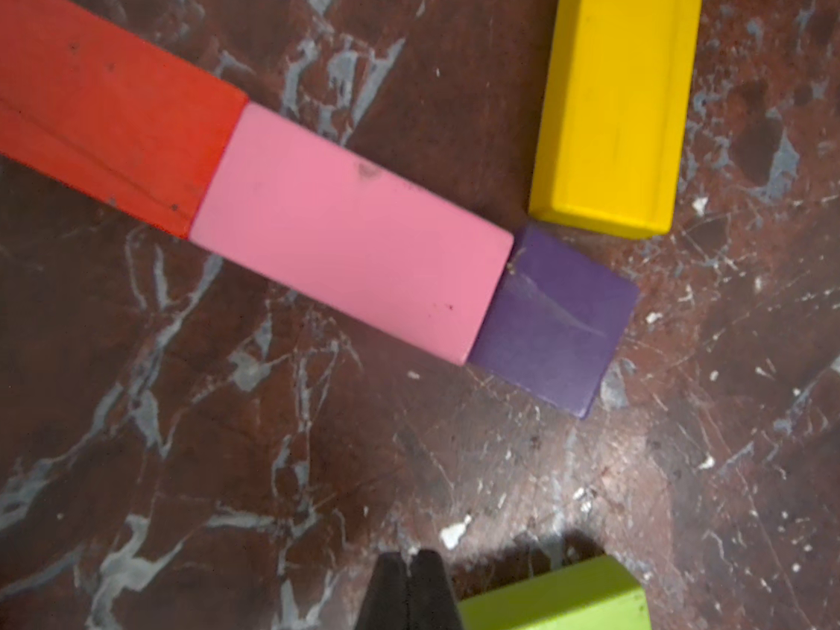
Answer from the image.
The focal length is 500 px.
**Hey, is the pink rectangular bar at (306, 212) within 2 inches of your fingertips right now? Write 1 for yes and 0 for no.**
0

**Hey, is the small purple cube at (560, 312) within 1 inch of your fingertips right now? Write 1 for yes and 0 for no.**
0

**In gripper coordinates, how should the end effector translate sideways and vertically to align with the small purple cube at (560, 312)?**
right 1.3 inches / up 1.4 inches

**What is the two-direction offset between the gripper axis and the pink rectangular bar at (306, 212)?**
left 0.8 inches / up 2.2 inches

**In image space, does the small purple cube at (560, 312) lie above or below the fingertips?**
above

